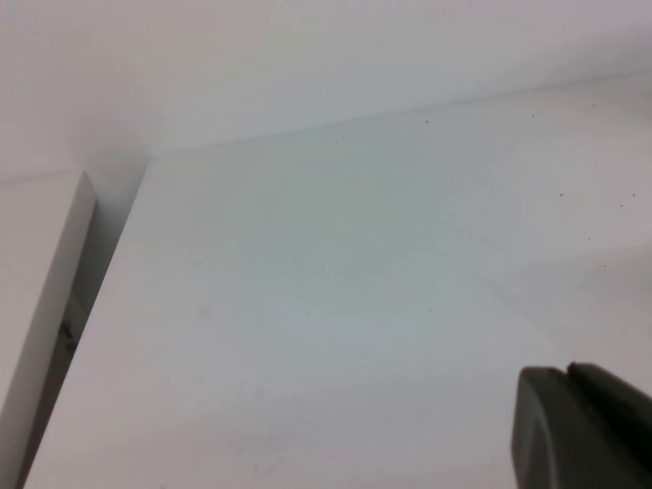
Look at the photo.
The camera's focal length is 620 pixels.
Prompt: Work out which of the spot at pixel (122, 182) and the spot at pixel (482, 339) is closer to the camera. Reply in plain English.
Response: The spot at pixel (482, 339), I think.

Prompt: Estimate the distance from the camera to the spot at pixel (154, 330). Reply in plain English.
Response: I'd estimate 418 millimetres.

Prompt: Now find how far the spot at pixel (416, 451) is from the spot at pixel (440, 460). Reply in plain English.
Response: Straight line: 13 millimetres.

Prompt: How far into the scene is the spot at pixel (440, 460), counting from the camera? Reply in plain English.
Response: 307 millimetres, roughly.

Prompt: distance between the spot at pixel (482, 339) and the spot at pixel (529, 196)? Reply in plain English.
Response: ~154 millimetres

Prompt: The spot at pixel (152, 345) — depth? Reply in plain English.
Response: Approximately 406 millimetres.

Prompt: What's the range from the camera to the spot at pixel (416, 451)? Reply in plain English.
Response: Roughly 313 millimetres from the viewpoint.

